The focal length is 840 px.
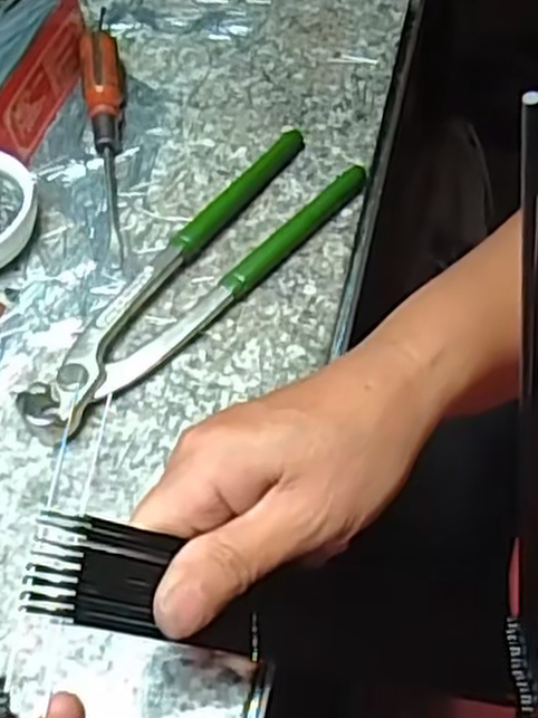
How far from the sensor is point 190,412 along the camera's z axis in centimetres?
37.4

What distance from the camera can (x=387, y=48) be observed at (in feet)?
1.605

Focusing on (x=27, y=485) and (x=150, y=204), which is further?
(x=150, y=204)

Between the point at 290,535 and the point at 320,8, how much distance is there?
0.368m

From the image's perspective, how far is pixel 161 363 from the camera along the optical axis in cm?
38.6

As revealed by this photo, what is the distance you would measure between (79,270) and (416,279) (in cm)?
60.5

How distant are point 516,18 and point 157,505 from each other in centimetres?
107.8

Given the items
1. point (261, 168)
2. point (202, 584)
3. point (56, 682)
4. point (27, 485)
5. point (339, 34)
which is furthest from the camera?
point (339, 34)

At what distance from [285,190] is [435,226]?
1.822ft

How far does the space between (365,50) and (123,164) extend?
16.4 cm

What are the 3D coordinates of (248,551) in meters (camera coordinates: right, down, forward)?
(-0.006, 0.059, 0.278)

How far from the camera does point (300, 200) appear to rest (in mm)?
430

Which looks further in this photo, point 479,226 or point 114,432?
point 479,226

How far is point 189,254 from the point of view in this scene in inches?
16.18

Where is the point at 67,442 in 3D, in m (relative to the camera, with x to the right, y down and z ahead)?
(-0.084, 0.034, 0.371)

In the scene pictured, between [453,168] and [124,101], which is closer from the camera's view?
[124,101]

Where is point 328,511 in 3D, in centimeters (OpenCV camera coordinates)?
(2.0, 4.8, 27.7)

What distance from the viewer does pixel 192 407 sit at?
0.375 metres

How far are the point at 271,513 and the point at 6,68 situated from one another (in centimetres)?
30.2

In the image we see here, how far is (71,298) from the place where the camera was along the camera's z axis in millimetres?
409

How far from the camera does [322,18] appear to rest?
0.510 metres

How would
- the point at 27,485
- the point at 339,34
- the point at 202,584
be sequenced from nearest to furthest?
the point at 202,584
the point at 27,485
the point at 339,34

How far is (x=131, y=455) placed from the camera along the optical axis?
36.5 cm
